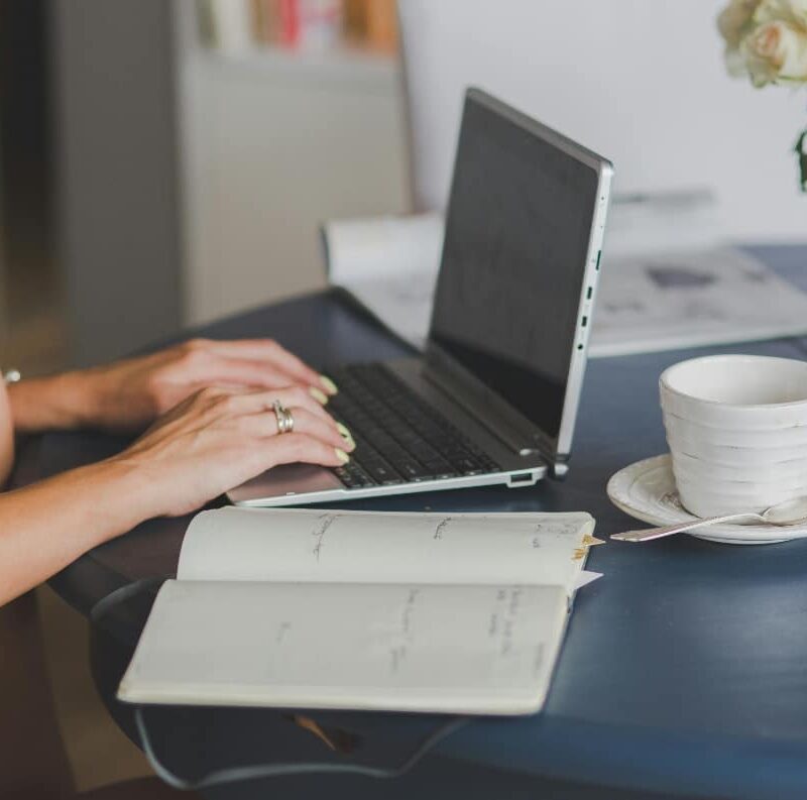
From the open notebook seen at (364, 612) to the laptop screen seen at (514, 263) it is 0.32 m.
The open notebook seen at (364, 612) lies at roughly 0.99 m from the camera.
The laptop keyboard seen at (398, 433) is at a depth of 1.22 m.
